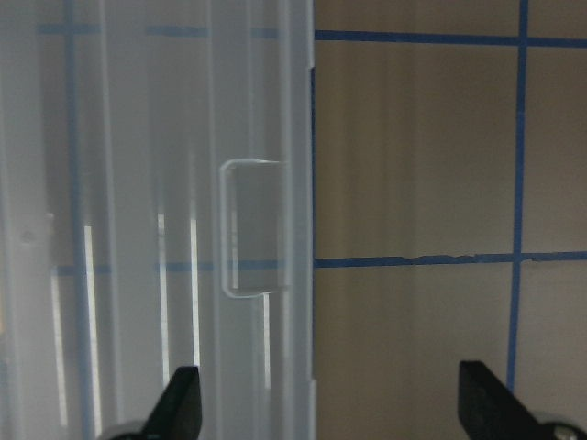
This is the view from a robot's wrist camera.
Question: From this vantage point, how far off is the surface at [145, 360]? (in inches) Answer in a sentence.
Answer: The distance from the camera to the surface at [145, 360] is 18 in.

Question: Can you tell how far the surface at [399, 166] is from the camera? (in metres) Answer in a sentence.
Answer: Seen from the camera, the surface at [399, 166] lies at a depth of 0.46 m.

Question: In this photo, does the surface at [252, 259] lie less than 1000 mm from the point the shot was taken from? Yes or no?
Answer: yes

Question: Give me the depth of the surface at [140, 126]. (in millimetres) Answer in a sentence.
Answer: The surface at [140, 126] sits 431 mm from the camera.

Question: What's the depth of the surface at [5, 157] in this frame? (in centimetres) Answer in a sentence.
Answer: Relative to the camera, the surface at [5, 157] sits at a depth of 42 cm.

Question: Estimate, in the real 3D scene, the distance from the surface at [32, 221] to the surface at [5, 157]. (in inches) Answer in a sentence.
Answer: The 3D distance between the surface at [32, 221] and the surface at [5, 157] comes to 3 in.

